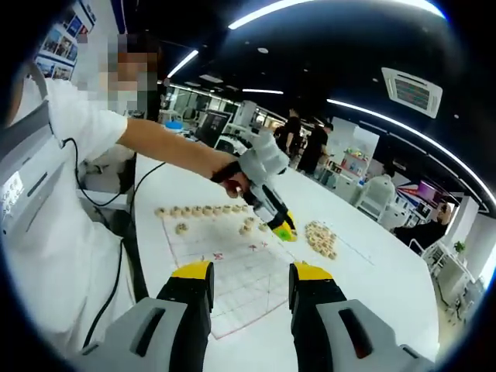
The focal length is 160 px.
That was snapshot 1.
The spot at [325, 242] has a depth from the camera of 0.4 m.
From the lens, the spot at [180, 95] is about 4.6 m away.
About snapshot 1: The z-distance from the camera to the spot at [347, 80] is 2.3 m.
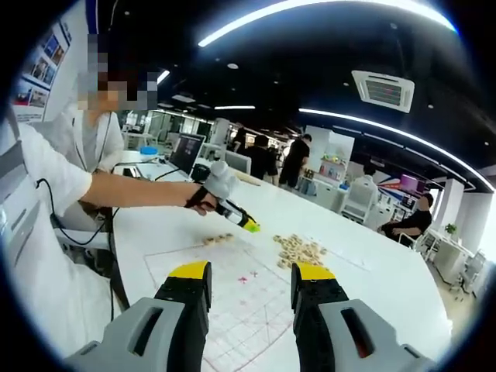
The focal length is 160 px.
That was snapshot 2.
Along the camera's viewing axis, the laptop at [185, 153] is 0.9 m out.
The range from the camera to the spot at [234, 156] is 1.9 m.
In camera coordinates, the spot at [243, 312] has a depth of 0.2 m.
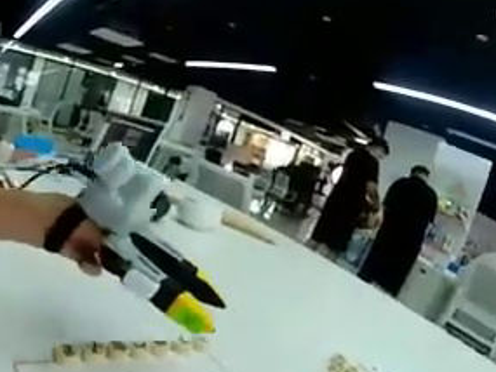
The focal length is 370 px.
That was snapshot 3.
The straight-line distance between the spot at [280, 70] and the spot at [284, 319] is 5.0 m.
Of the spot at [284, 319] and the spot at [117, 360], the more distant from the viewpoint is the spot at [284, 319].
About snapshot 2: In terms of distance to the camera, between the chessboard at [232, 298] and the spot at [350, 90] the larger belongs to the spot at [350, 90].
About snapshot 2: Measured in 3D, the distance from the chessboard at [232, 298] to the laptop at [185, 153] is 0.9 m.
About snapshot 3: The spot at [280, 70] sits 5.2 m from the camera.
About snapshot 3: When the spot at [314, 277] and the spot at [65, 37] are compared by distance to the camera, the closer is the spot at [314, 277].
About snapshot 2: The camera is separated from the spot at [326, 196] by 3.1 m.
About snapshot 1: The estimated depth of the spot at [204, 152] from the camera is 0.3 m.
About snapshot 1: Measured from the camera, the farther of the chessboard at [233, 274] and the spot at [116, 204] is the spot at [116, 204].
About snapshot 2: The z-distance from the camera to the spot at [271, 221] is 0.6 m.
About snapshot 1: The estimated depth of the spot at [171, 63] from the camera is 3.4 m.
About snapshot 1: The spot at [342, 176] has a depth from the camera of 3.0 m.
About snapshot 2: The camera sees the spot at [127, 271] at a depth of 0.2 m.
